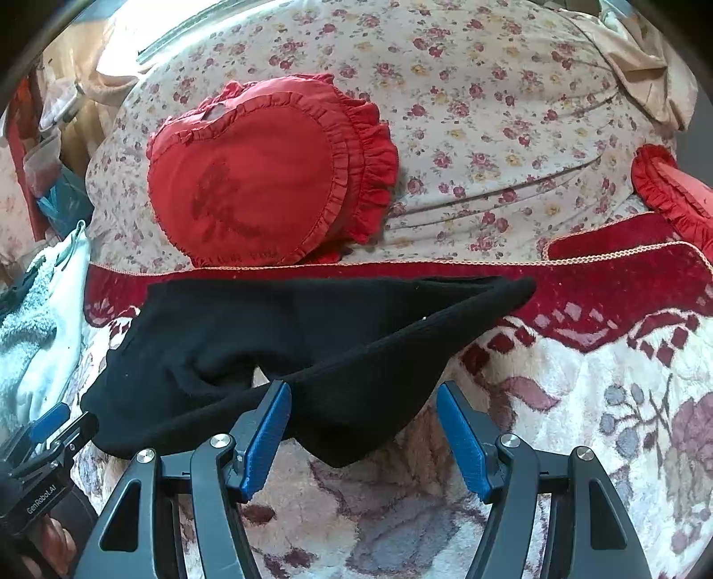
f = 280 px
Order the spot at pixel x=414, y=298 and the spot at pixel x=534, y=116 by distance to the camera: which is closest?
A) the spot at pixel x=534, y=116
B) the spot at pixel x=414, y=298
B)
Order the spot at pixel x=425, y=188 and the spot at pixel x=221, y=381 by distance to the camera: which is closest?
A) the spot at pixel x=221, y=381
B) the spot at pixel x=425, y=188
A)
Order the spot at pixel x=186, y=242 and the spot at pixel x=402, y=295 by distance to the camera: which is closest?
A) the spot at pixel x=186, y=242
B) the spot at pixel x=402, y=295
B)
700mm — is the spot at pixel x=421, y=100 closer than that to the camera?
A) No
B) Yes
B)
